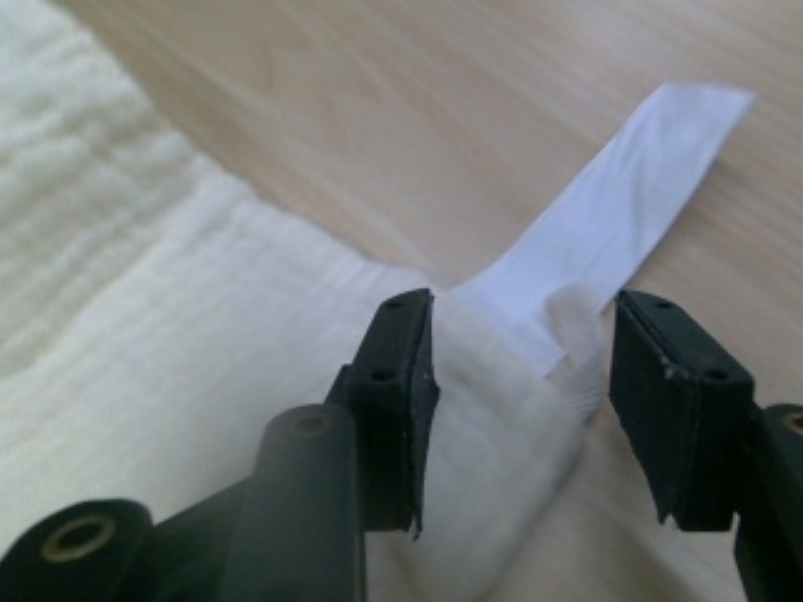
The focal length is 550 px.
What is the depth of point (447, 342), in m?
0.126
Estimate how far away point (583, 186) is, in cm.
14.7
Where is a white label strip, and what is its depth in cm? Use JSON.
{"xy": [585, 244], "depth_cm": 13.8}
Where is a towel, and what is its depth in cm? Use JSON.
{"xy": [161, 307], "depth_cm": 13.4}
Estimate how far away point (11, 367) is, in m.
0.128
